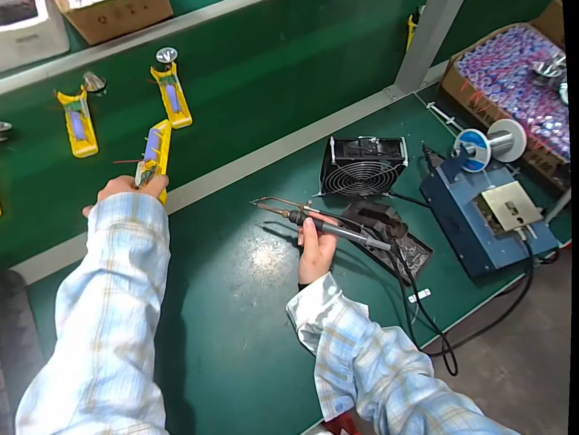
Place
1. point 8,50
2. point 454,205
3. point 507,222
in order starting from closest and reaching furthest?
1. point 507,222
2. point 454,205
3. point 8,50

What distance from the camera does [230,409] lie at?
1.400 feet

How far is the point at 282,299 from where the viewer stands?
47.8 centimetres

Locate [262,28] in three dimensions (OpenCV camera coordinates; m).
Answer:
(-0.065, -0.458, 0.719)

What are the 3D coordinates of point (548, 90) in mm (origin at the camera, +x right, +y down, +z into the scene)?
(480, -236, 549)

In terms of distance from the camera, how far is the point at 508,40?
0.606m

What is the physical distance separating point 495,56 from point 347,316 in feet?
1.920

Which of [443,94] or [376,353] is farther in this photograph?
[443,94]

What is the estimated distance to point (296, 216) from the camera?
440mm

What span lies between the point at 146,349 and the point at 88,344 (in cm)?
6.1

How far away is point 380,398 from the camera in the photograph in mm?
384

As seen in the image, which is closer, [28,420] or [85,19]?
[28,420]

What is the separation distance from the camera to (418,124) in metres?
0.604

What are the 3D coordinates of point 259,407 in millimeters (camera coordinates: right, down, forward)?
(-43, 274, 429)

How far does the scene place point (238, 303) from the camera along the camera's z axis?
478mm

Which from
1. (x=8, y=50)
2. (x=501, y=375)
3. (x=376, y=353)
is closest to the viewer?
(x=376, y=353)

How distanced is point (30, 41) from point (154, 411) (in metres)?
0.792

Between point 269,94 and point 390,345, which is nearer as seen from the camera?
point 390,345

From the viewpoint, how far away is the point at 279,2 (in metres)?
0.768

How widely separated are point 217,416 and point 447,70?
747 millimetres

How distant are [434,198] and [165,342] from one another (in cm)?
51.4

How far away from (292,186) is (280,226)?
0.274 ft

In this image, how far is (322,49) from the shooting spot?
2.306 feet
